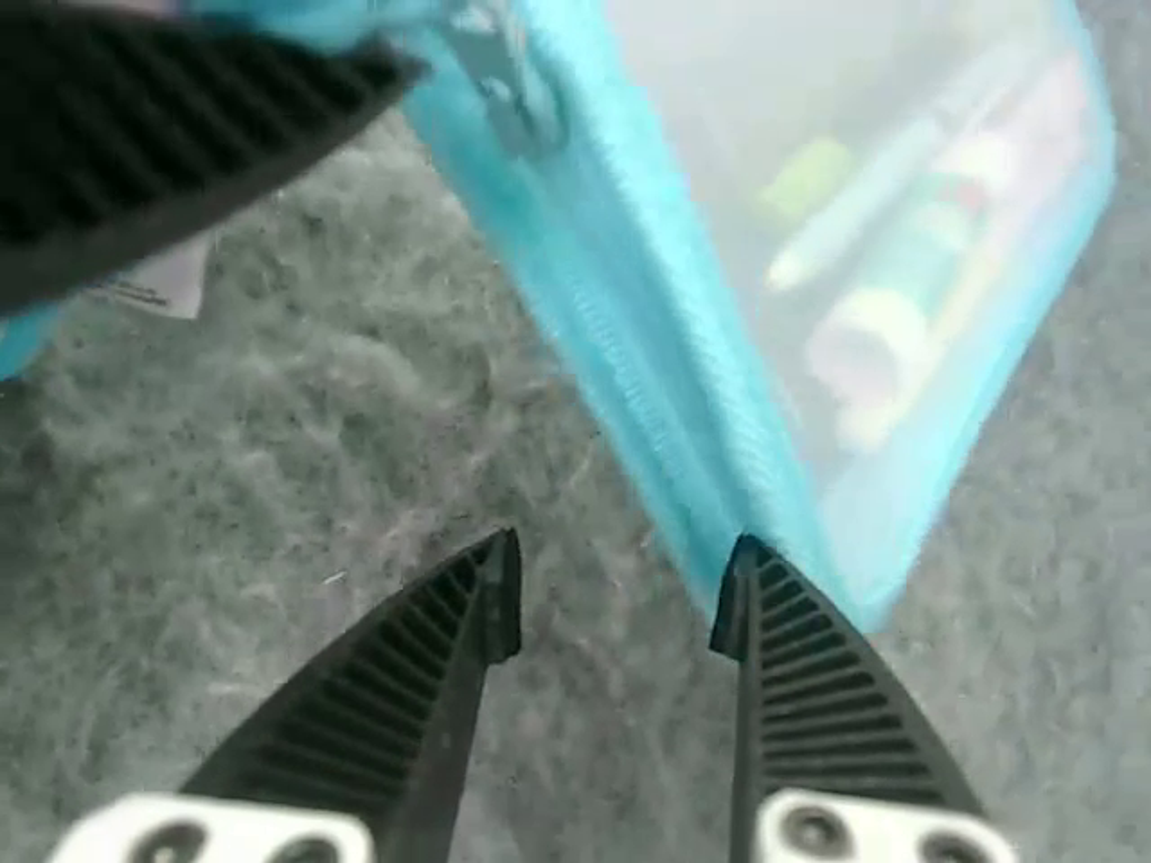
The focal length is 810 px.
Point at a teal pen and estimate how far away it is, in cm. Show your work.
Pixel: (820, 243)
Endpoints: (879, 145), (914, 179)
Size in pixels = √((914 - 879)² + (179 - 145)²) = 49 px
True size ≈ 1.3 cm
Depth = focal length · true size / size in pixels = 810 · 1.3 / 49 = 21.5 cm
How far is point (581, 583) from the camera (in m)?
0.179
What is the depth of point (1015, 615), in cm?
22.8
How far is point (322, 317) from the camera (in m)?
0.160
